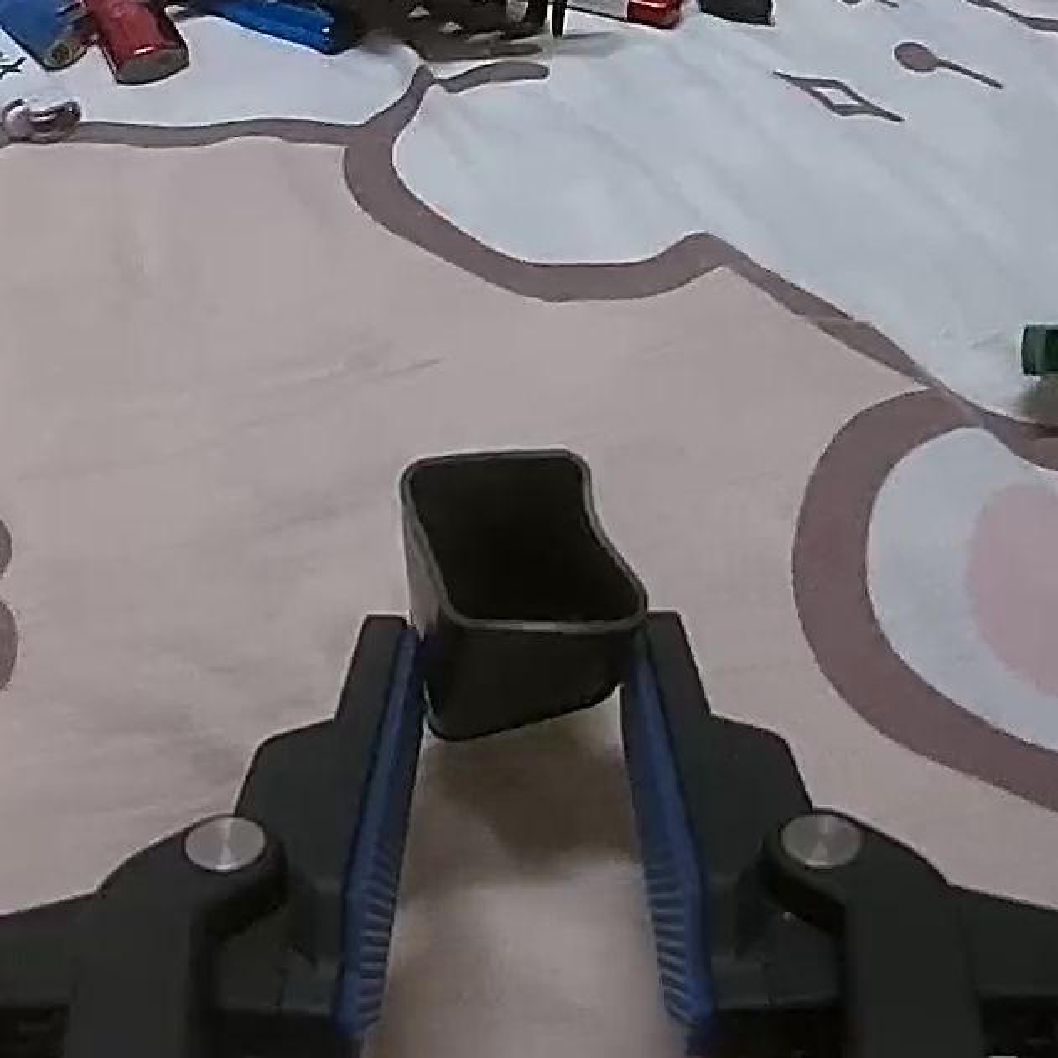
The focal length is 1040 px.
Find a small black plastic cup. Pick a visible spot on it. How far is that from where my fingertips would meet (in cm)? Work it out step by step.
Where the fingertips would meet: at (509, 657), depth ≈ 13.1 cm
Small black plastic cup: at (471, 510), depth ≈ 12.2 cm
Forward = object depth − fingertip depth = 12.2 − 13.1 = -0.9 cm
Right of the fingertips ≈ -0.4 cm
Down from the fingertips ≈ -2.0 cm
Total distance = √(forward² + right² + down²) = √((-0.9)² + (-0.4)² + (-2.0)²) = 2.2 cm
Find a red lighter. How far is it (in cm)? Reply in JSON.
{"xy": [146, 49], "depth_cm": 27.0}
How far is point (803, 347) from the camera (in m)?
0.195
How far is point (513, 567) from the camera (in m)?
0.120
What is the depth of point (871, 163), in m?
0.249
